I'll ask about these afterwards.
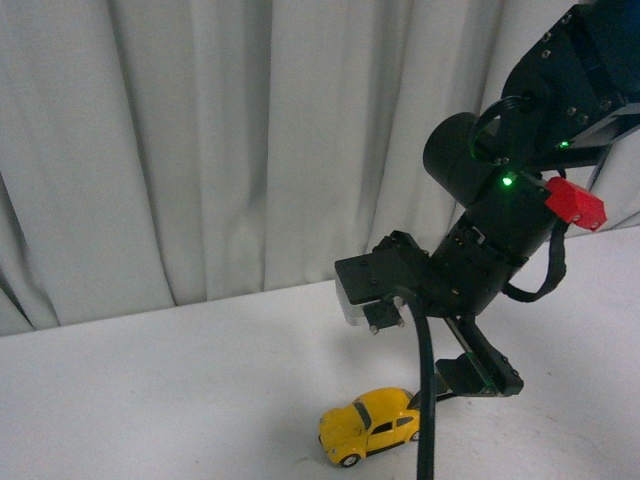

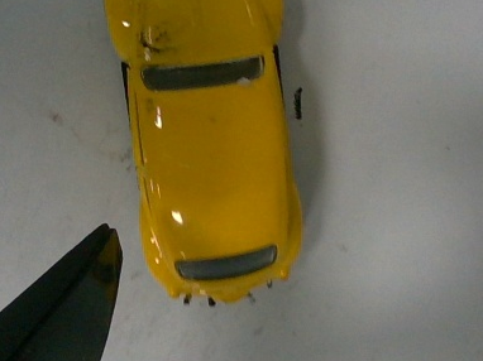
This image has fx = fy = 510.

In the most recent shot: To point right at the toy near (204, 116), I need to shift 21 millimeters left and 9 millimeters up.
